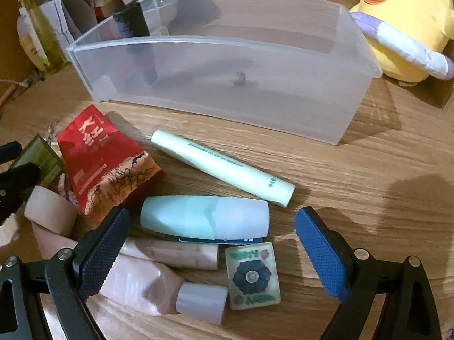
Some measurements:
(1) From what you can see, is the pale green tube too wide to fit between fingers opened to 3 centimetres? Answer yes or no.
Solution: no
(2) in the photo, does the pale green tube have to go down or up to get to the bottle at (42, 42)?
Solution: up
(3) quick depth q: does the pale green tube need to go farther from the cam or closer to the cam to get to the bottle?
Solution: farther
(4) For moving the bottle to the red packet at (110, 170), state the direction in the image: up or down.
Solution: down
(5) If the bottle stays put, which way does the pale green tube go to reach it, right or left?
Solution: left
